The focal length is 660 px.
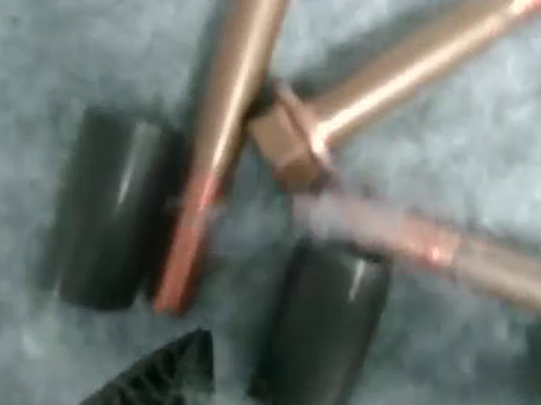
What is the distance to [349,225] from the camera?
0.117m

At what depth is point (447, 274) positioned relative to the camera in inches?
4.58

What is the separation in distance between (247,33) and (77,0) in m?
0.038

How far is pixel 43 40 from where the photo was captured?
13.2 centimetres

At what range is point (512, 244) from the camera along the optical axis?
0.118 metres

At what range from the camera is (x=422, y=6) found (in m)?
0.123

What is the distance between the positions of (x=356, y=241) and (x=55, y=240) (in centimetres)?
5.4

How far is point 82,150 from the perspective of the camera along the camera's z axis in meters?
0.119

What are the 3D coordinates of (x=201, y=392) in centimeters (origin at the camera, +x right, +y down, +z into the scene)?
(-1.2, 3.3, 11.4)

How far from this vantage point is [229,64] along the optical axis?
117 mm

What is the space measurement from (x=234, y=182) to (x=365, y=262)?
3.0cm

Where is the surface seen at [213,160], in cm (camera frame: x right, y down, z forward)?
(-1.0, -0.8, 11.9)

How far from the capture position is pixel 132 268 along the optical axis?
0.395 feet

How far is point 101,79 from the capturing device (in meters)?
0.130

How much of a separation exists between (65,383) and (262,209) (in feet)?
0.172

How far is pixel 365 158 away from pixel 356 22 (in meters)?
0.025

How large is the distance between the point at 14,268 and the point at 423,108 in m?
0.085

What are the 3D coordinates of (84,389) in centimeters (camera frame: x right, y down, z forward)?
(-3.7, 3.7, 13.0)
